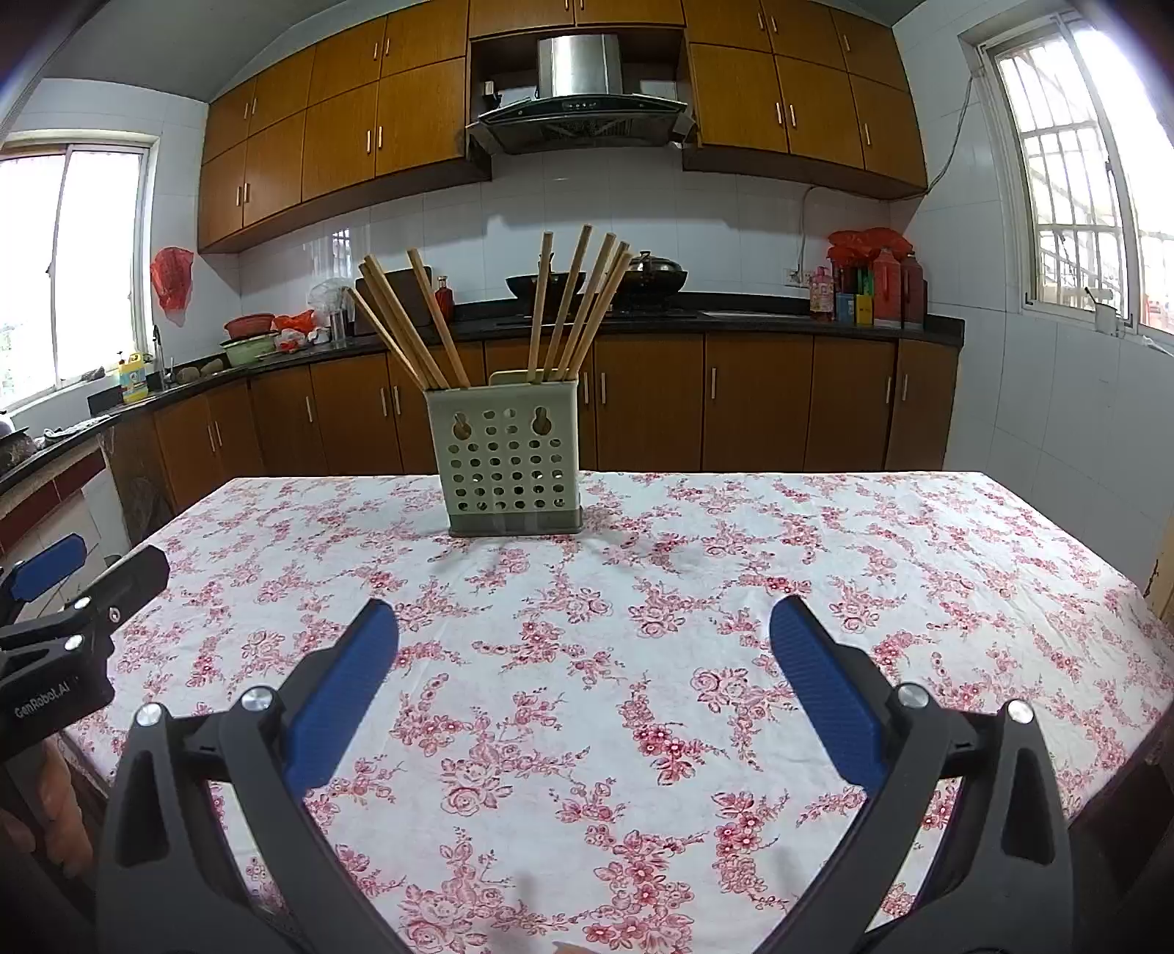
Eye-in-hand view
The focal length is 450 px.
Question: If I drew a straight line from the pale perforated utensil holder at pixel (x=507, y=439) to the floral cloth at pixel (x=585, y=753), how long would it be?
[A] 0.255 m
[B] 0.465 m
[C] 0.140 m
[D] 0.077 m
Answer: A

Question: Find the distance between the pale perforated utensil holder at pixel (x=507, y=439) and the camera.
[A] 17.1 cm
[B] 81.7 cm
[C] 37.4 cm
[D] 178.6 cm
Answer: C

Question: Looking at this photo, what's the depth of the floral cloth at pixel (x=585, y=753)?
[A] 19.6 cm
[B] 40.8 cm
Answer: A

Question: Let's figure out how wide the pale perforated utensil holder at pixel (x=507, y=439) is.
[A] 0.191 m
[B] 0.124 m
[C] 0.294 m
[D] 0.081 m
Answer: B

